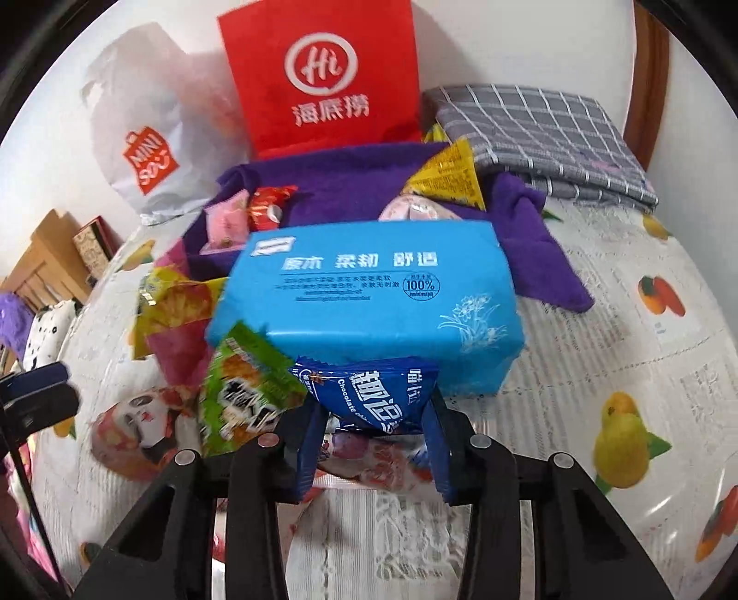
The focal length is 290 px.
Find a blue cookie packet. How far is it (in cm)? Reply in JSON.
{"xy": [385, 396], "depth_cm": 9.0}
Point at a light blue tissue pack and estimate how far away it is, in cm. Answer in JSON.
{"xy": [334, 292], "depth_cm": 12.7}
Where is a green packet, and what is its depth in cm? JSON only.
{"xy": [249, 386], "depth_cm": 11.6}
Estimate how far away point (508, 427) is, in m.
0.135
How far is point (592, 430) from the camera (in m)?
0.122
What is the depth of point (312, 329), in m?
0.119
